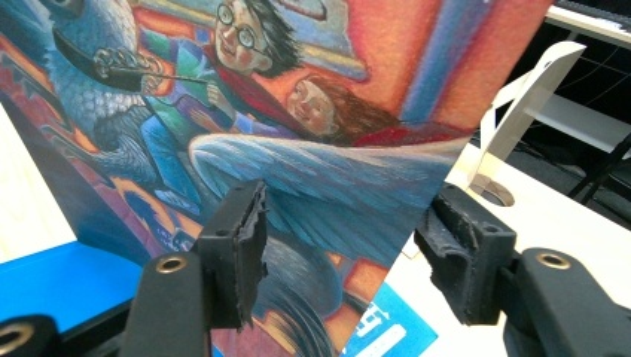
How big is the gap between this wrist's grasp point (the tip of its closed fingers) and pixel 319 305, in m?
0.045

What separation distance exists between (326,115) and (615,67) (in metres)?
1.954

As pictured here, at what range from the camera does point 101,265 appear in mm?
190

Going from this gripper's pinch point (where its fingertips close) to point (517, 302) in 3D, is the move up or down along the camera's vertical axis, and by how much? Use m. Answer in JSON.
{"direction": "down", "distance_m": 0.018}

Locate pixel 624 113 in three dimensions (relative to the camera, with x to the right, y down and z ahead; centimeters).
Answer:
(143.3, -29.9, 149.1)

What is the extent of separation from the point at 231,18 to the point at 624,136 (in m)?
2.015

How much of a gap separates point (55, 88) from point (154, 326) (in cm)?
13.2

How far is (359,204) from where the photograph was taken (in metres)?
0.100

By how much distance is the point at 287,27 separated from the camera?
0.082 m

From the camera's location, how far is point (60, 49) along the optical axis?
0.376ft

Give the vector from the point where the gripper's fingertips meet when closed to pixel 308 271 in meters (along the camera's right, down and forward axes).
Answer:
(-0.011, 0.028, 0.007)

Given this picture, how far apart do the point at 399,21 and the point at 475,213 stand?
5.0cm

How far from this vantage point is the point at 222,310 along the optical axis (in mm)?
69

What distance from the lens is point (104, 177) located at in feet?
0.531

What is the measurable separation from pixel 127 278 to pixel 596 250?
0.429 metres

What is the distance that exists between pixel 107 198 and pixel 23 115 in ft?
0.191

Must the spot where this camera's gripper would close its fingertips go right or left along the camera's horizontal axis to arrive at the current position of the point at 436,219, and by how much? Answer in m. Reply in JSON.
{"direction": "right", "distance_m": 0.024}

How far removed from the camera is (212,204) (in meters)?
0.121

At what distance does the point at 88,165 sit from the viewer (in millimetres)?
163

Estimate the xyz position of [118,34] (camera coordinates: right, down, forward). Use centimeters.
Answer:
(-6.0, -4.4, 9.8)

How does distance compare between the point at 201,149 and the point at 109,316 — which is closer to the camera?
the point at 109,316

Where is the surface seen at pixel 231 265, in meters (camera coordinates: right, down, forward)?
(-0.017, 0.018, 0.067)

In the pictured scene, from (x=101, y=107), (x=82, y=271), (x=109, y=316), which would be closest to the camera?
(x=109, y=316)

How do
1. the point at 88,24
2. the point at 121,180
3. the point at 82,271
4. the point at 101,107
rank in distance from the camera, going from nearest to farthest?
the point at 88,24
the point at 101,107
the point at 121,180
the point at 82,271

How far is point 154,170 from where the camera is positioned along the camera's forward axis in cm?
13.2

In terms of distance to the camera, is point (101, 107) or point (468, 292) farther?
point (101, 107)
